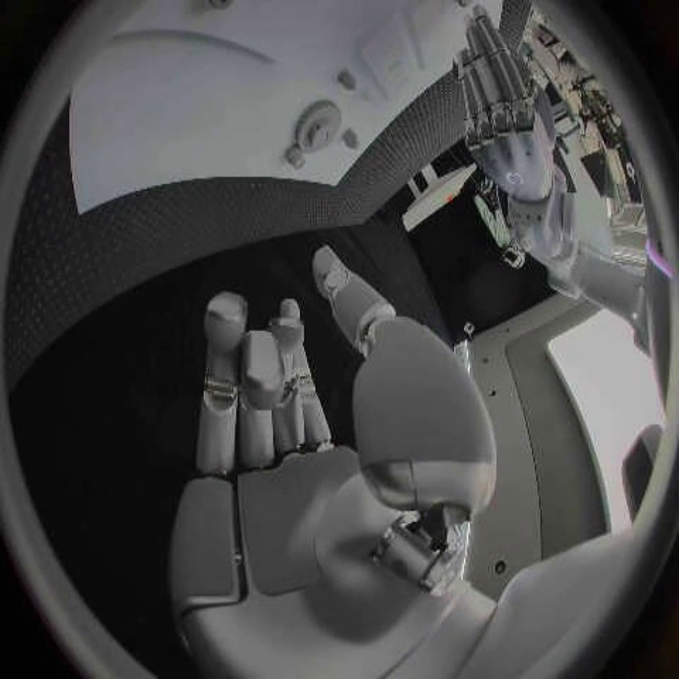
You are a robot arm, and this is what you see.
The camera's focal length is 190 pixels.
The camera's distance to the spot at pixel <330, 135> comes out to 18.0 centimeters.
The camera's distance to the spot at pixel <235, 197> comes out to 20.1 centimeters.
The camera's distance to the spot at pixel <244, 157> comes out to 15.7 centimeters.
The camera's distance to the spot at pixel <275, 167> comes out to 20.1 centimeters.
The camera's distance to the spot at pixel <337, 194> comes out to 38.8 centimeters.
